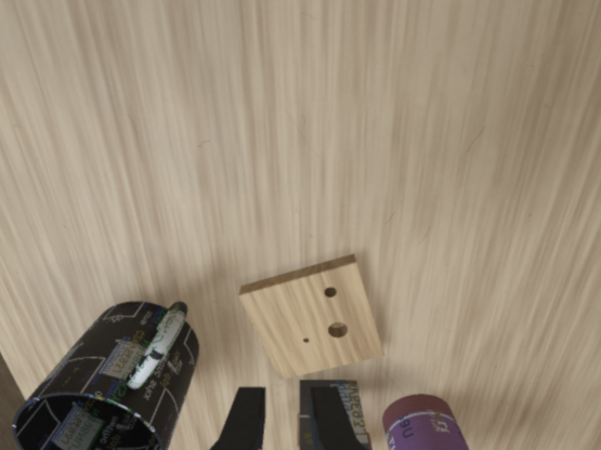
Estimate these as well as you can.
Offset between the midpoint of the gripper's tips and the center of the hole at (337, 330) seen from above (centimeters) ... 5.9 cm
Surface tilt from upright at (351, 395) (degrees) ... 0 degrees
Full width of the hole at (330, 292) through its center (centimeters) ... 0.8 cm
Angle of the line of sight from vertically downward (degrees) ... 23 degrees
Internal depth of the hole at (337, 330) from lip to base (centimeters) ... 1.1 cm
